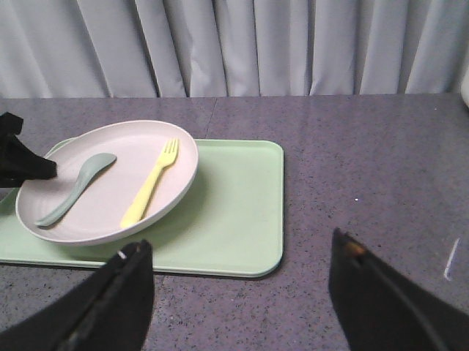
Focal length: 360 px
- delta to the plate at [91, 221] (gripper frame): Left by 7.1 inches / down by 6.0 inches / forward by 12.0 inches.
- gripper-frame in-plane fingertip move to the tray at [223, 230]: Left by 0.6 inches / down by 6.1 inches.
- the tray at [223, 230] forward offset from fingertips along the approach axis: 11.1 inches.
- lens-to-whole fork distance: 20.9 inches.
